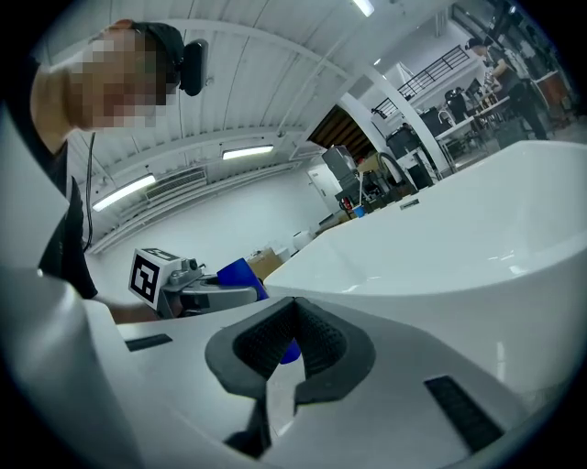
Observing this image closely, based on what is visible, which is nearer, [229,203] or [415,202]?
[415,202]

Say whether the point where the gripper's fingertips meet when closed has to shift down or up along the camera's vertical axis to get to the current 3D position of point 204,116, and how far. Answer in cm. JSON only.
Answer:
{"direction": "up", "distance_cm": 180.3}

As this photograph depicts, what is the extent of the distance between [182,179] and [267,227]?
234.3cm

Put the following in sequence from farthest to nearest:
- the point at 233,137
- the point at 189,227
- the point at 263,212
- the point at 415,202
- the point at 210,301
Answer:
1. the point at 263,212
2. the point at 189,227
3. the point at 233,137
4. the point at 415,202
5. the point at 210,301

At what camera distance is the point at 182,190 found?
2.398m

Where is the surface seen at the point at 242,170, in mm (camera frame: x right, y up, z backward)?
(-1491, 1726, -3696)

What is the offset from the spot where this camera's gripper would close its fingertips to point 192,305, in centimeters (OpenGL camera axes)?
(-11.4, -3.7, -2.3)

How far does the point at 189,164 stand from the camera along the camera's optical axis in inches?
87.60

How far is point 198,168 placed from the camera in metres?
2.422

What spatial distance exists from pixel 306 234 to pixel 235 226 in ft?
6.104

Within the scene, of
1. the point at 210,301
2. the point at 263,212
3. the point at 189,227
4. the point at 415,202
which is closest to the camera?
the point at 210,301

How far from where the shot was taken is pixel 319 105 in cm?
261.0

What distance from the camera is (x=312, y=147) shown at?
14.615ft

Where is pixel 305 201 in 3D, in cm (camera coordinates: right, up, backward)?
(41.0, 100.1, -466.6)

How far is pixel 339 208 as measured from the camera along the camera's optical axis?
211.75 inches

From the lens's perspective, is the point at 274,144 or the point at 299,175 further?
the point at 299,175

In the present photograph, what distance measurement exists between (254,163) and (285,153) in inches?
41.29

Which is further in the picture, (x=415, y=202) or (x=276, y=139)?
(x=276, y=139)

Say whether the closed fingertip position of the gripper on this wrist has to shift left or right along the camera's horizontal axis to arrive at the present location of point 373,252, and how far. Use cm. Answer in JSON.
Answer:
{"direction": "right", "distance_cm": 52.4}

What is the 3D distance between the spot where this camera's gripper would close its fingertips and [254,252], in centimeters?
332.7

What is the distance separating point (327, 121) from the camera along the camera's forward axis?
3.160 m

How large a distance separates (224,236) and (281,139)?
2.921 metres

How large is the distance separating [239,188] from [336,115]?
3.313 metres

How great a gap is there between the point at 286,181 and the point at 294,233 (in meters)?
1.791

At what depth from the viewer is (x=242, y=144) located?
8.802 feet

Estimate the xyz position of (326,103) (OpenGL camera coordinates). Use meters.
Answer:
(0.736, 2.840, -2.386)

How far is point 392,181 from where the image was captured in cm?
266.4
